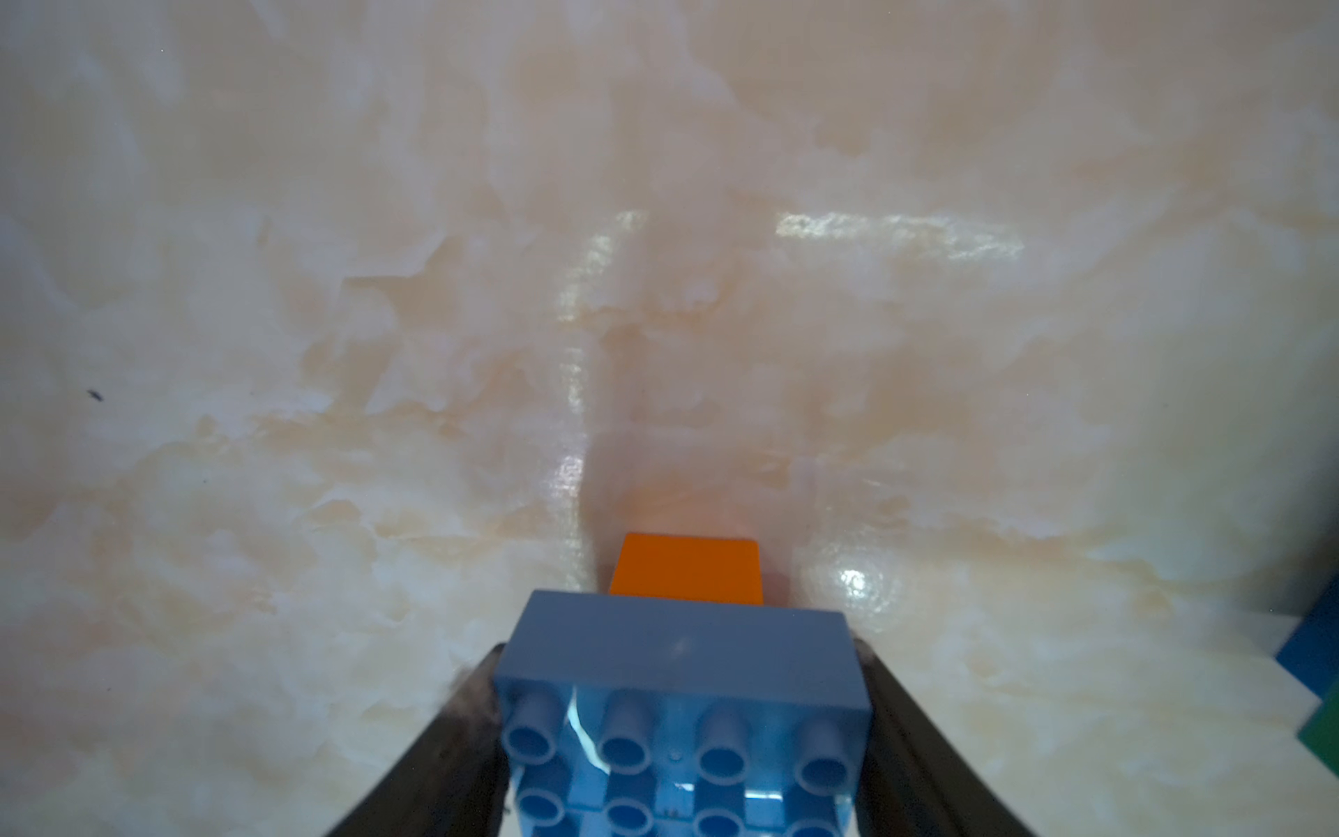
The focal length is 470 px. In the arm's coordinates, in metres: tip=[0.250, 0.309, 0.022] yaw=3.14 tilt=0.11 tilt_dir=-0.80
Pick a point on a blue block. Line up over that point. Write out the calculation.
Blue block: pixel (685, 716)
Going straight down, the gripper lands at: (669, 680)
Error right in the picture ≈ 0.004 m
Error up in the picture ≈ 0.014 m, ignoring height (the point only appears below the landing spot because of the viewpoint)
Picture right, in the arm's axes = (cos(yaw), sin(yaw)) = (cos(3.14), sin(3.14)) = (-1.000, 0.002)
Picture up, in the arm's axes = (-sin(yaw), cos(yaw)) = (-0.002, -1.000)
Move = error right × picture right + error up × picture up = 0.004 × (-1.000, 0.002) + 0.014 × (-0.002, -1.000) = (-0.004, -0.014) m
Target = tip + move = (0.250, 0.309) + (-0.004, -0.014) = (0.246, 0.295) m
Length of the move = √((-0.004)² + (-0.014)²) = 0.015 m
Lined up already (within 0.02 m)? 0.015 < 0.02, so yes
